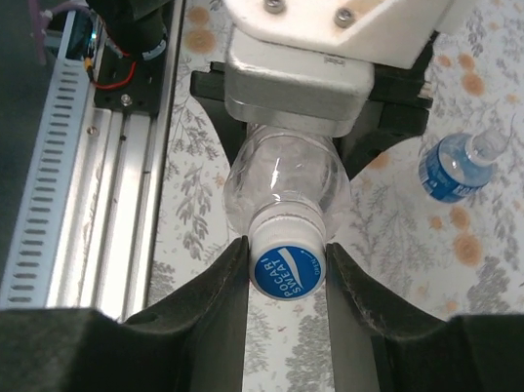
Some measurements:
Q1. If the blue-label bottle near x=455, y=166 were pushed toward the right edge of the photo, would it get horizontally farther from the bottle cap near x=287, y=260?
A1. yes

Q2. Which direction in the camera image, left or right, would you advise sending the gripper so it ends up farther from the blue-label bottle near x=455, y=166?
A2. left

